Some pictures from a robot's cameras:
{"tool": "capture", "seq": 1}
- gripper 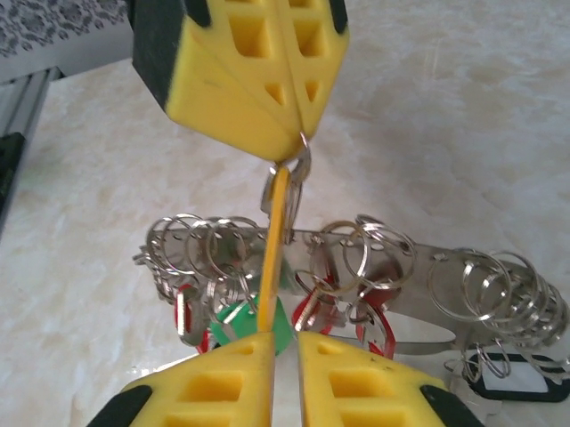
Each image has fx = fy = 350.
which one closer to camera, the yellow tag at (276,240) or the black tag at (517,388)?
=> The yellow tag.
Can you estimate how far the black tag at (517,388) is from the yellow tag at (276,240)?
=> About 16.4 centimetres.
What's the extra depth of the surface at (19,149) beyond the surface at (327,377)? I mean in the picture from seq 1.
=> About 34.9 centimetres.
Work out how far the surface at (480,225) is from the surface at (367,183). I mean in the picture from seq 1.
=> About 8.9 centimetres.
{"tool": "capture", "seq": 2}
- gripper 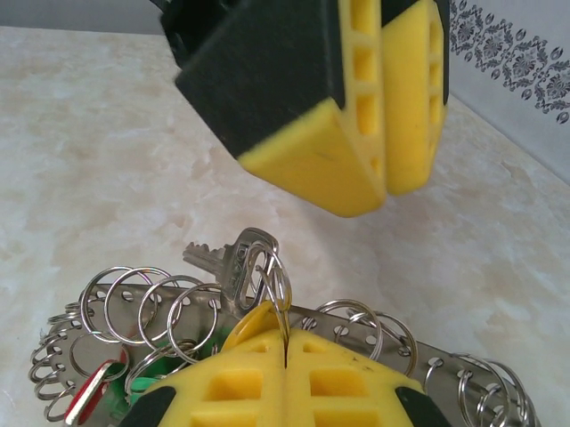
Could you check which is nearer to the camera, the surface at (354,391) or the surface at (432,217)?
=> The surface at (354,391).
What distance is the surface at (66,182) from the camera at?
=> About 26.9 centimetres.
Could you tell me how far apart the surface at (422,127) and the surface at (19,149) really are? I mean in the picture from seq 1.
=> About 45.7 centimetres.
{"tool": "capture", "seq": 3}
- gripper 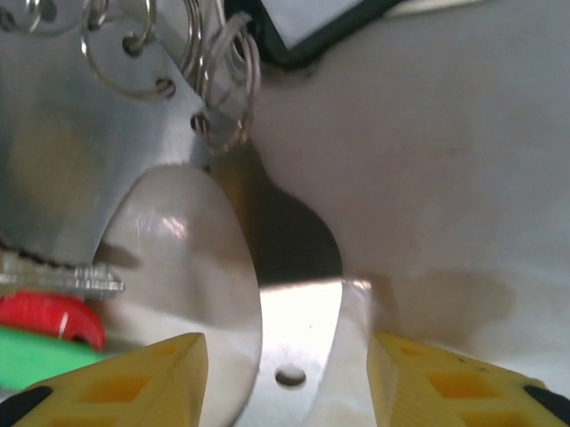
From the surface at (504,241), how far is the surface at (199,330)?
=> About 8.4 centimetres.
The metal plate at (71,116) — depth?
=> About 8.1 centimetres.
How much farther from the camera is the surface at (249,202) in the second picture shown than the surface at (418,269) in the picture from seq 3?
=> 20.7 centimetres.
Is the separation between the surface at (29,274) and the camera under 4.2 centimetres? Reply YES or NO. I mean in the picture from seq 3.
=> NO.
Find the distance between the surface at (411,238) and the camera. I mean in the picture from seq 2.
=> About 29.7 centimetres.
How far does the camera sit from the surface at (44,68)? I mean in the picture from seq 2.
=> About 37.9 centimetres.
